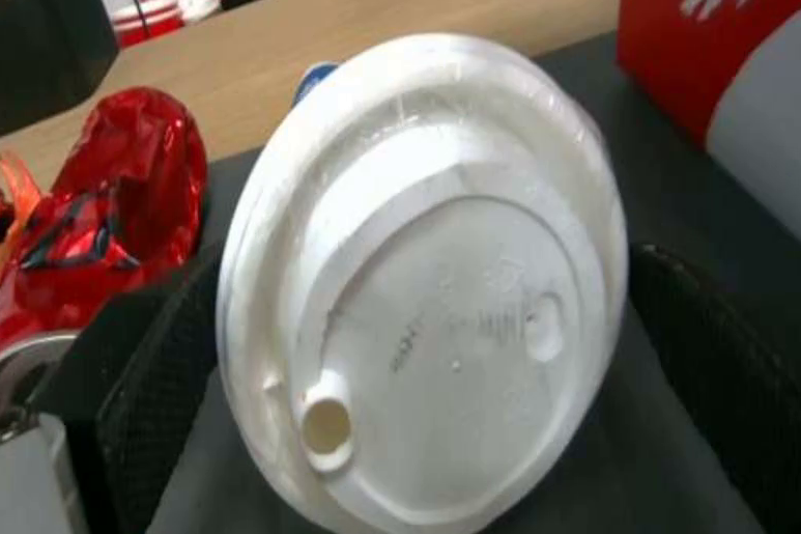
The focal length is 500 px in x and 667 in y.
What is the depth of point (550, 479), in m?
0.132
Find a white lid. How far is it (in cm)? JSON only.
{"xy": [424, 277], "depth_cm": 9.7}
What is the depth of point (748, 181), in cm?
16.0
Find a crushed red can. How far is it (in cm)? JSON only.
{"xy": [116, 222], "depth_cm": 19.3}
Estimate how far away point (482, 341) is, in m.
0.103
